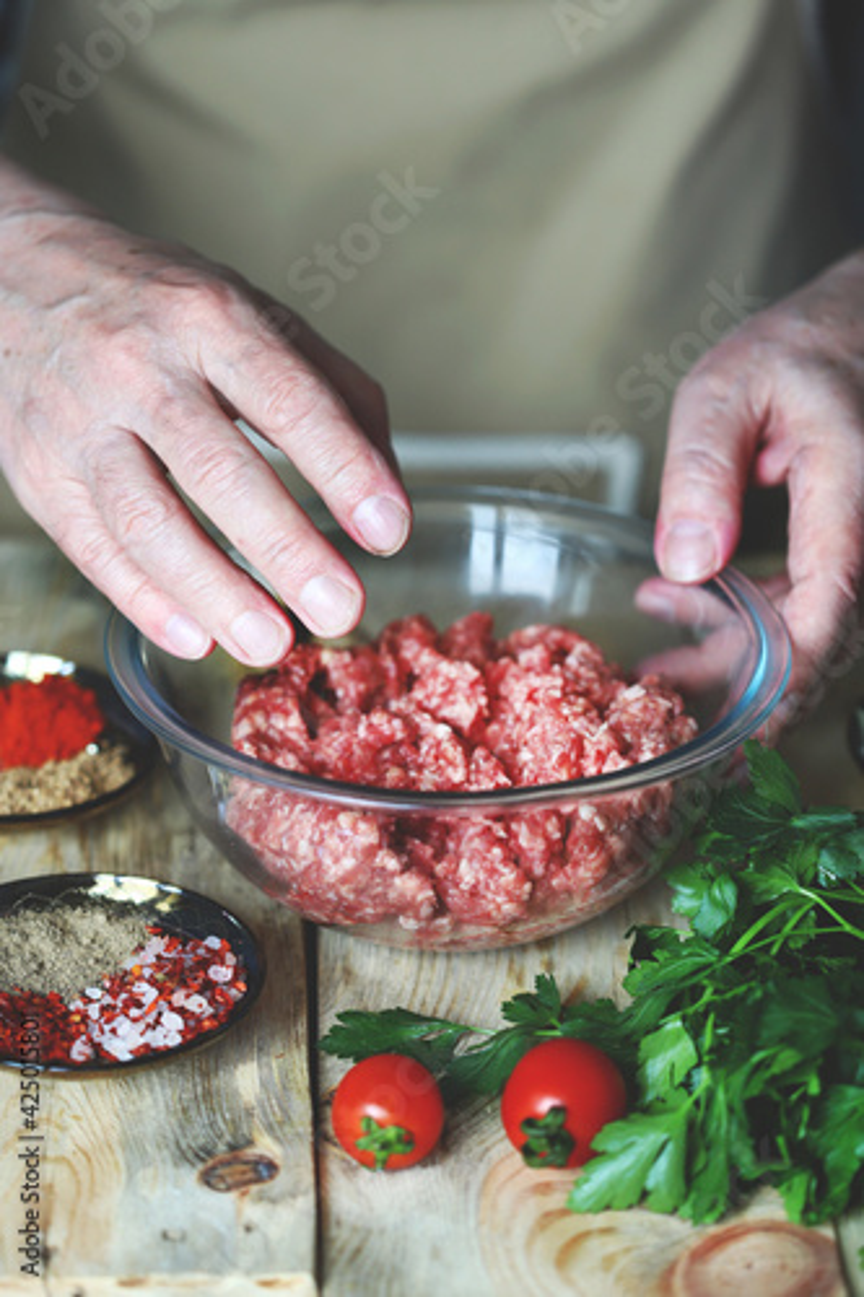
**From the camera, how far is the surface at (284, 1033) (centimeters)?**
66.9 centimeters

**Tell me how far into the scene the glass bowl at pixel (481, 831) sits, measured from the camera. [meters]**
0.659 meters

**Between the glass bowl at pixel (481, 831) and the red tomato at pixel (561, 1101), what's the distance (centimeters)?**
9.0 centimeters

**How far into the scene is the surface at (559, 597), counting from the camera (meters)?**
0.808 meters

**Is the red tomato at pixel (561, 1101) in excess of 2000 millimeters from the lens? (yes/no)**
No

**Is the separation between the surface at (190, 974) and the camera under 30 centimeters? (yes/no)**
No

